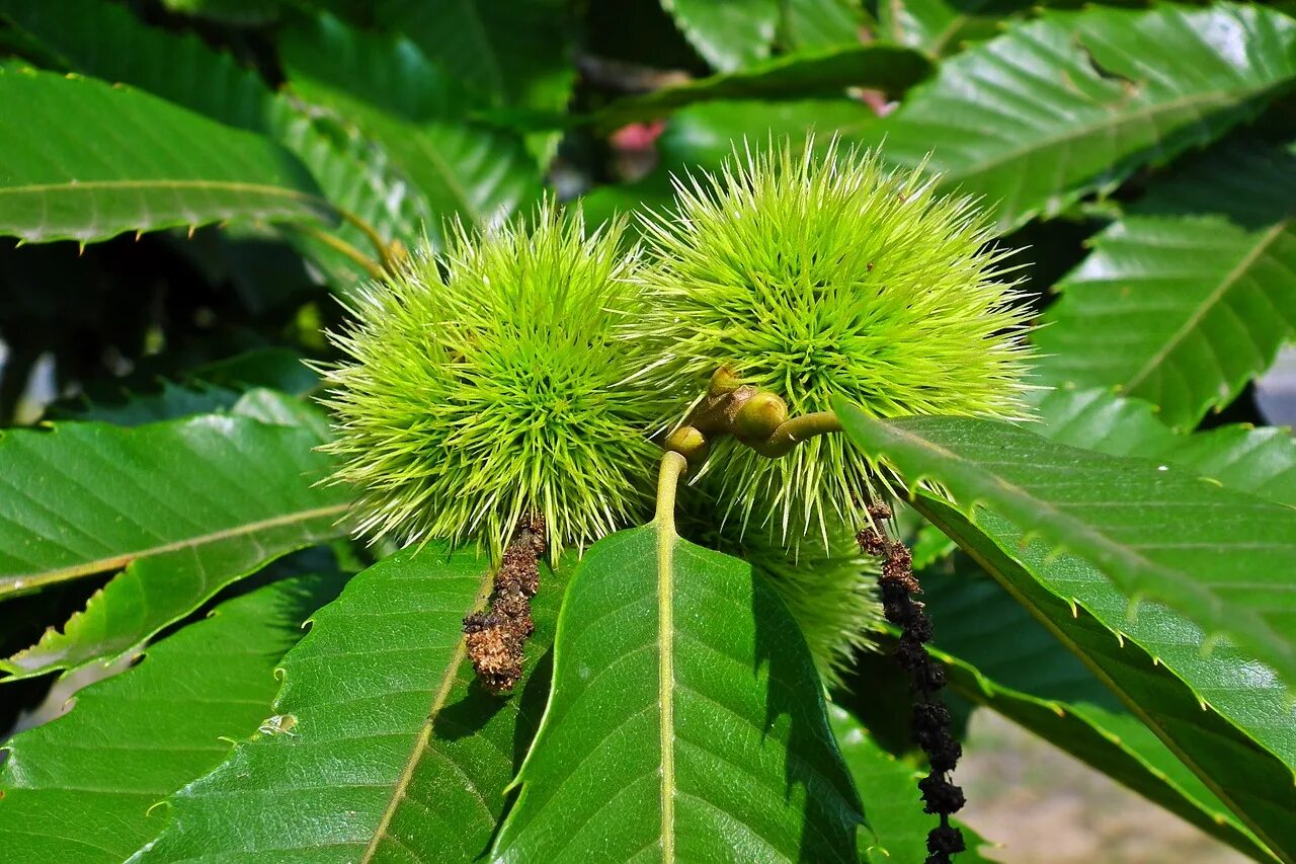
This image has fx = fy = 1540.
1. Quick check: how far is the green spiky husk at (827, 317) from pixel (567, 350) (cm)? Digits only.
4.0
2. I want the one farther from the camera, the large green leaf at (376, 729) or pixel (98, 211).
pixel (98, 211)
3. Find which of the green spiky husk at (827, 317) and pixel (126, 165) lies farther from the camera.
pixel (126, 165)
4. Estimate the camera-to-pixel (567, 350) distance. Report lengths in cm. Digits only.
23.3
